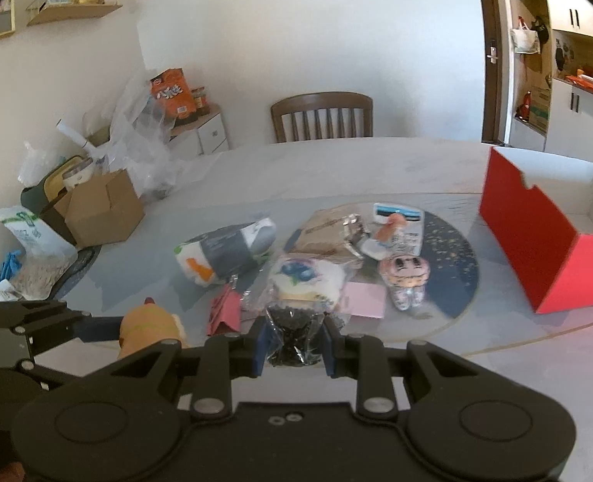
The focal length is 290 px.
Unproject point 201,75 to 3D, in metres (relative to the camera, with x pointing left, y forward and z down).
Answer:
(0.444, 1.146, -0.790)

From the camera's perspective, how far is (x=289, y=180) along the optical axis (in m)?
0.530

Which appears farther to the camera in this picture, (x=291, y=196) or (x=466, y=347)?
(x=291, y=196)

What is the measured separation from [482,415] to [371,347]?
0.151 feet

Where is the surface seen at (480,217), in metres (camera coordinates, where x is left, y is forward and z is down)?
(-0.275, 0.368, -0.039)

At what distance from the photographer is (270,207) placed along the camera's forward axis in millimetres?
461

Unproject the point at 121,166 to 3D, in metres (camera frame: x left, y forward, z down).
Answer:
(0.347, 0.484, -0.153)

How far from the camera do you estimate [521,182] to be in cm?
25.2

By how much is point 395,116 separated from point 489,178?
1022 millimetres

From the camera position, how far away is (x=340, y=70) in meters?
1.105

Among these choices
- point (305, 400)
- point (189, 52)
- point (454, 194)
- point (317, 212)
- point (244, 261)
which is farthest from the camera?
point (189, 52)

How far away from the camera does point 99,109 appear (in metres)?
0.790

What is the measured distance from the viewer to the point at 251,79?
1158 mm

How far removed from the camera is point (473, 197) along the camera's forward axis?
41.3 cm

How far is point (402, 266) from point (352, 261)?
55 millimetres

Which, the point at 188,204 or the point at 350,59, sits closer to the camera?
the point at 188,204

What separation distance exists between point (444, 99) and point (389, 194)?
1.049 metres

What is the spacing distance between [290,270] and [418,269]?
12.8 cm

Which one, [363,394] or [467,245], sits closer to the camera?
[363,394]

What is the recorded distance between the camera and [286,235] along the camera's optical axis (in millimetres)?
392

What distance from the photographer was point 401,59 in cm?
103.2

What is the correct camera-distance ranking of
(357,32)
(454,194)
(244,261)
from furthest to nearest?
(357,32) → (454,194) → (244,261)

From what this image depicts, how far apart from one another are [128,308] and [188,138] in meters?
0.534
